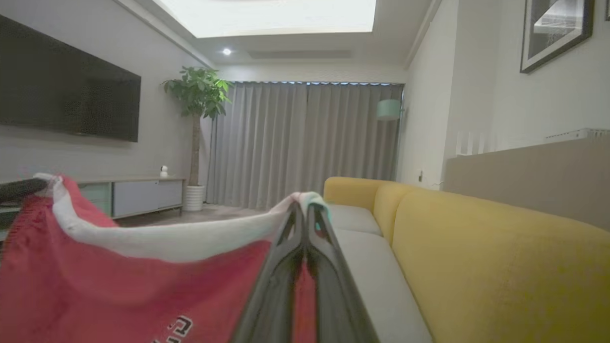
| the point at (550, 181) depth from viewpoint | 72 centimeters |
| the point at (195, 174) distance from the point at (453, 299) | 358 centimeters |
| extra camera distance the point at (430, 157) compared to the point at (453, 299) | 143 centimeters |
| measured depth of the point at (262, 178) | 400 centimeters |
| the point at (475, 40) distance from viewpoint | 168 centimeters |
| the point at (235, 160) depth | 409 centimeters |
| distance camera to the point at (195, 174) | 355 centimeters |
